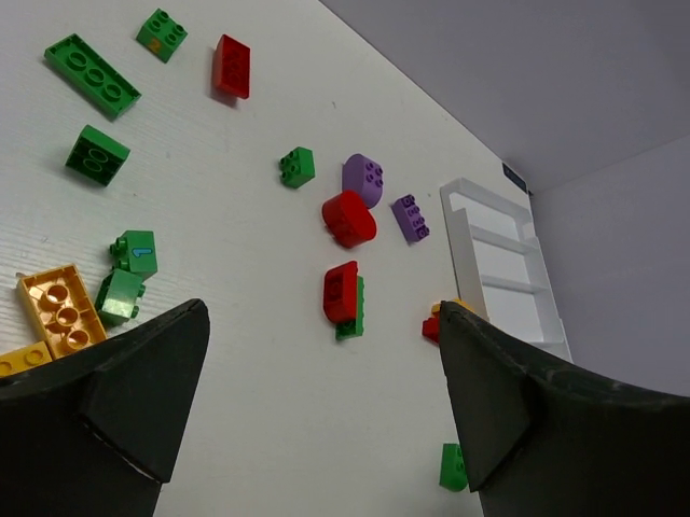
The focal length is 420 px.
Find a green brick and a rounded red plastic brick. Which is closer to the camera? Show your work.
Green brick: pixel (70, 56), depth ~ 32.8 cm
Rounded red plastic brick: pixel (350, 223), depth ~ 46.5 cm
Depths: 32.8 < 46.5
Answer: green brick
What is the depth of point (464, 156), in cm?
78.3
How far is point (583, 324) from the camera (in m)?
0.85
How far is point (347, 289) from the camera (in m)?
0.43
